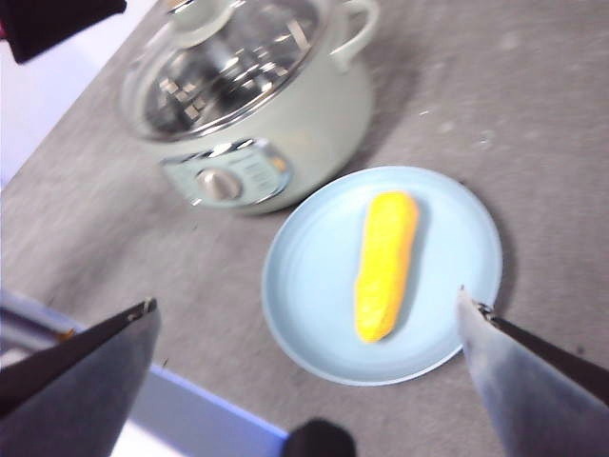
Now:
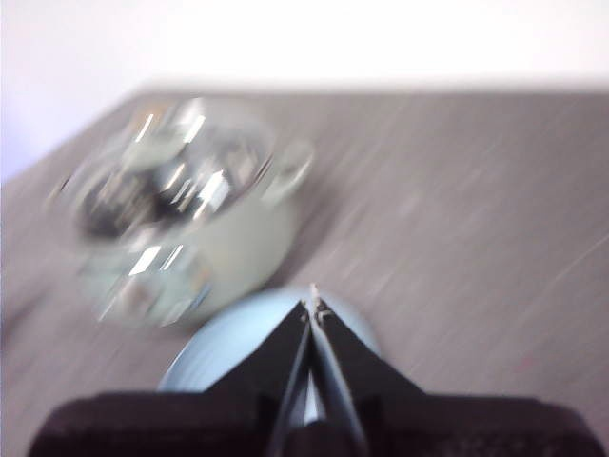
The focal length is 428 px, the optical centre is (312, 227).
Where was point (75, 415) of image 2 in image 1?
on the gripper
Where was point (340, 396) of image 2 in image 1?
on the gripper
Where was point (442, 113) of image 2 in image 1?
out of view
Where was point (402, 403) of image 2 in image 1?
on the gripper
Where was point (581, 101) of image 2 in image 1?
out of view
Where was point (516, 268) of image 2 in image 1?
out of view
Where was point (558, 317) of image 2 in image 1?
out of view
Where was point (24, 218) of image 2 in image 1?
[107, 126]
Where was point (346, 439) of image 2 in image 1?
on the gripper
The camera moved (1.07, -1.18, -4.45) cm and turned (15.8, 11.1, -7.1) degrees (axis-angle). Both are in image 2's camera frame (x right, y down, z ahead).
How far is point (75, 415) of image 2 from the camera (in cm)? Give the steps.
In image 1: it moves with the camera, so can't triangulate
Estimated depth ≈ 5.3 cm
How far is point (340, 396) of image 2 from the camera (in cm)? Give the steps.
In image 1: it moves with the camera, so can't triangulate
Estimated depth ≈ 8.3 cm
